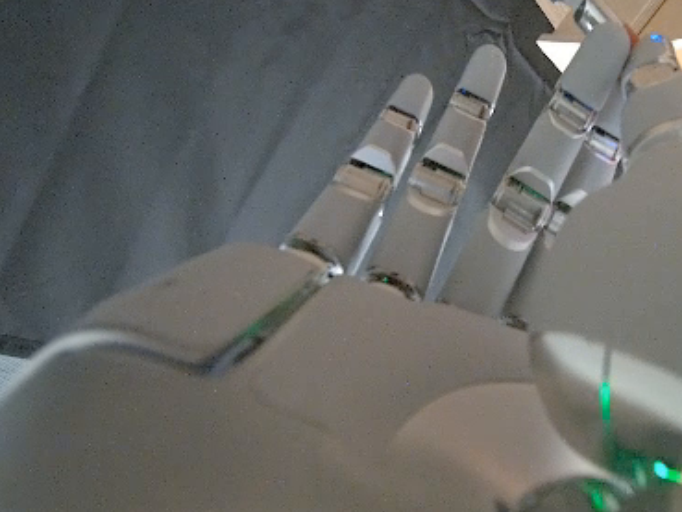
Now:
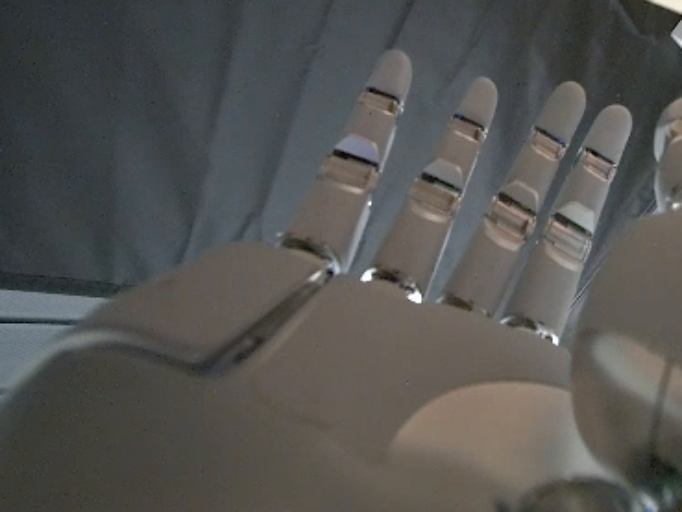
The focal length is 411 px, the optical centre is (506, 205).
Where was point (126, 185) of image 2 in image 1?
[143, 250]
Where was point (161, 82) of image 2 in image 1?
[211, 161]
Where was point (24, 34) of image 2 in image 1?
[112, 111]
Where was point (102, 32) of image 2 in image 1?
[177, 116]
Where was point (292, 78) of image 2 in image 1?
[323, 170]
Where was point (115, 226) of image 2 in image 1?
[116, 289]
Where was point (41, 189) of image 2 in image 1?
[61, 246]
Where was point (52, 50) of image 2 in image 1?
[129, 126]
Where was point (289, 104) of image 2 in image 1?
[314, 191]
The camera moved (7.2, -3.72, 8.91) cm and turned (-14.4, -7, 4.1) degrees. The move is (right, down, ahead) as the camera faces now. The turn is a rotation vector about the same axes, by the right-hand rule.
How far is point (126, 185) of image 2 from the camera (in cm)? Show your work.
Match in image 1: (143, 250)
Lens distortion: small
Without the rotation = (143, 250) rotated by (14.4, 7, -4.1) degrees = (225, 169)
Parallax in x = 225 - 126 = 99 px
Pixels from centre = 225 - 506 = -281 px
Depth = (focal length * move right - pixels from centre * move ahead) / parallax = (411 * 7.2 - (-281) * 8.91) / 99 = (2959.2 - (-2503.71)) / 99 = 5462.91 / 99 = 55.2 cm
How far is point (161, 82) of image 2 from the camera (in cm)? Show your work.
Match in image 1: (211, 161)
Lens distortion: small, but non-square pixels can throw off triangulation
Depth ≈ 49.6 cm
